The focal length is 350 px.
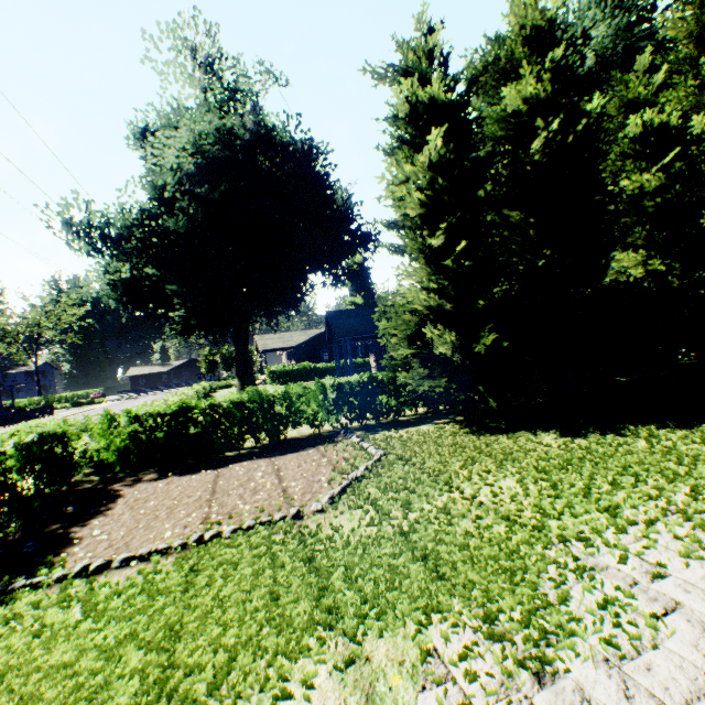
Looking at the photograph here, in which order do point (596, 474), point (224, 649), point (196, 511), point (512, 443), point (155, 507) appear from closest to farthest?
point (224, 649)
point (596, 474)
point (196, 511)
point (155, 507)
point (512, 443)

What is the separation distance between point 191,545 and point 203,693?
2.83m

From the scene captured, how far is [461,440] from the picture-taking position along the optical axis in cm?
890

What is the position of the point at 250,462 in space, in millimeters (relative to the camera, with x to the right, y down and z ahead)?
(-2789, 3000, 9648)

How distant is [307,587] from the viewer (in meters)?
3.90

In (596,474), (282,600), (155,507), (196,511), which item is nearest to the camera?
(282,600)

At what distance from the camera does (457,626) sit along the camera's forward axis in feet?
10.4

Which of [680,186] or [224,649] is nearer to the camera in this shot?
[224,649]

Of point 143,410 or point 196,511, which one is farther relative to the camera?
point 143,410

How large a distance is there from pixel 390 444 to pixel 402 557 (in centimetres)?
503

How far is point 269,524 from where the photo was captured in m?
5.67

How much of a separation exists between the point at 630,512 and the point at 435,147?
34.6ft

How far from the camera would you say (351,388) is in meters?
12.0

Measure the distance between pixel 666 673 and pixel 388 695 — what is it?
6.58 feet

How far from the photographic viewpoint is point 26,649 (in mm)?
3514

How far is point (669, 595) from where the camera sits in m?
3.21

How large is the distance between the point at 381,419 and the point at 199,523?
735 cm

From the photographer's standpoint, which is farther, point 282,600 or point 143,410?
point 143,410

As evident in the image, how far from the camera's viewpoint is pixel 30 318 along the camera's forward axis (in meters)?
63.9

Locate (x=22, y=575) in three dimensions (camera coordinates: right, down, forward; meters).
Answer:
(-4.80, 3.25, 5.13)

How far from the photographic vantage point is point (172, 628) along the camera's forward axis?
3.60m

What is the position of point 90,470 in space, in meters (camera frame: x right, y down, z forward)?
(-8.25, 3.73, 11.12)

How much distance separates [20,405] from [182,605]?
69.3 metres
